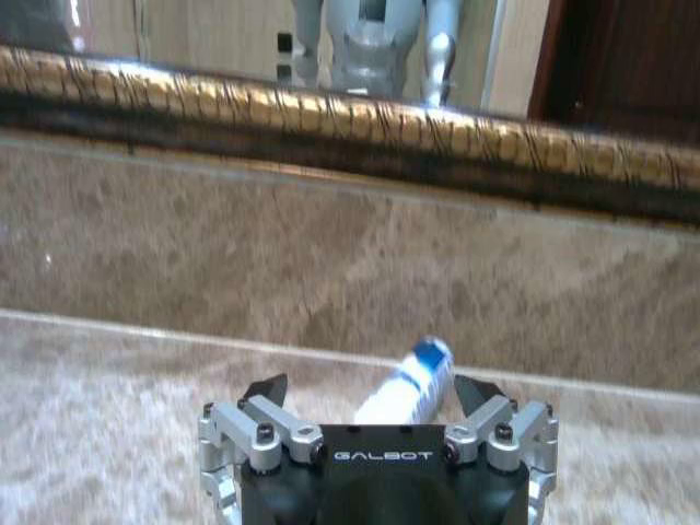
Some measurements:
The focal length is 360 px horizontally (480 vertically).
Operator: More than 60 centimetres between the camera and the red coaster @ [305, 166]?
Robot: no red coaster visible
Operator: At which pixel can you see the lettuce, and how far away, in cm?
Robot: lettuce not found
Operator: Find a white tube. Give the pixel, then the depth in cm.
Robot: [408, 384], 26 centimetres
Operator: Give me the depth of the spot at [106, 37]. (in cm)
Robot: 165
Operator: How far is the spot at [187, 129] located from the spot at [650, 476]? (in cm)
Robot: 42
